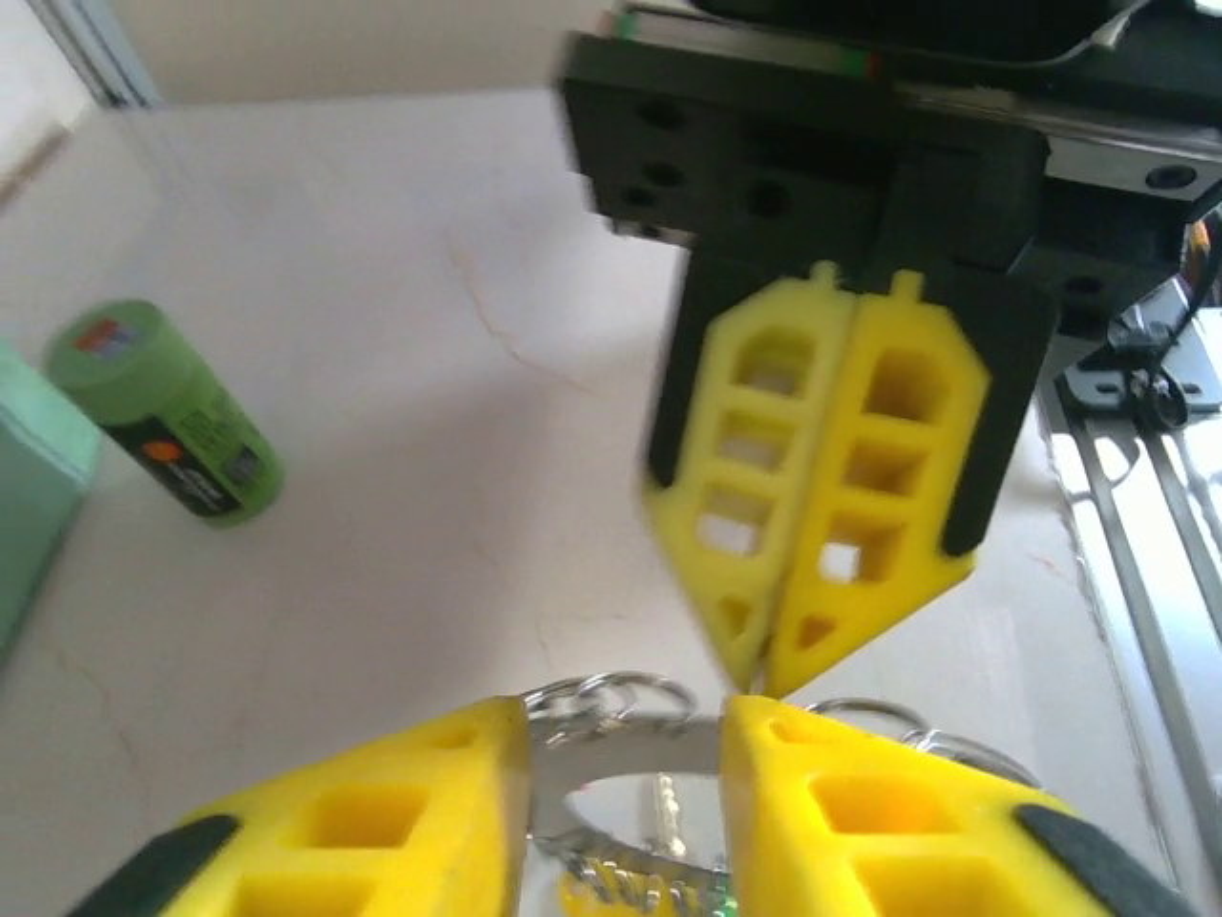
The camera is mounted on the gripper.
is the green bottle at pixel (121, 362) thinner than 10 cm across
Yes.
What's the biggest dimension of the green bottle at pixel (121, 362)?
11.3 cm end to end.
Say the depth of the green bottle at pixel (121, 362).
Close to 29.3 cm.
